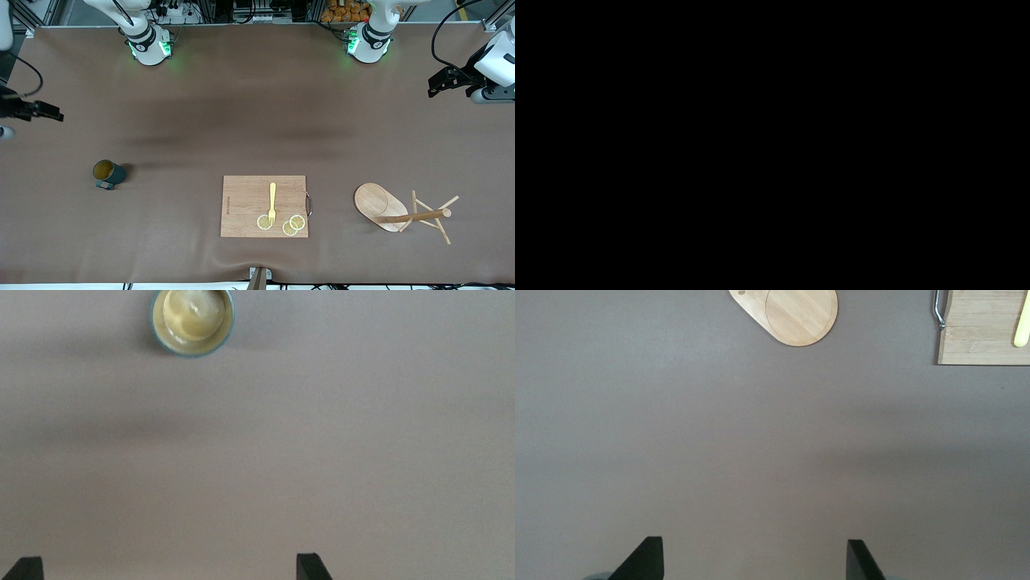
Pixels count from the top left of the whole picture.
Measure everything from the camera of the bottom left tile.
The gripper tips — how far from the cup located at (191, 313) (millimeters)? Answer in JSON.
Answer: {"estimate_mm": 371}
